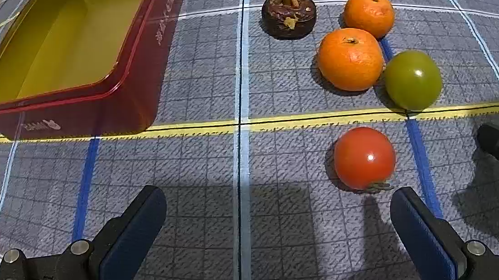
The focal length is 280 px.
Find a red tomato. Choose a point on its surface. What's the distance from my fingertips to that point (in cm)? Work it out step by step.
Where the fingertips would meet: pixel (276, 180), depth ~ 13.1 cm
Red tomato: pixel (364, 158), depth ~ 12.2 cm
Ahead = object depth - fingertip depth = 12.2 - 13.1 = -0.9 cm
Right of the fingertips ~ 4.0 cm
Down from the fingertips ~ -1.2 cm
Straight-line distance = sqrt(ahead**2 + right**2 + down**2) = sqrt((-0.9)**2 + 4.0**2 + (-1.2)**2) = 4.3 cm
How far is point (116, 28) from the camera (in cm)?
22.0
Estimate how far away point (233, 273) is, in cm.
11.5
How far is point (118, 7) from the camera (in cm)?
23.8
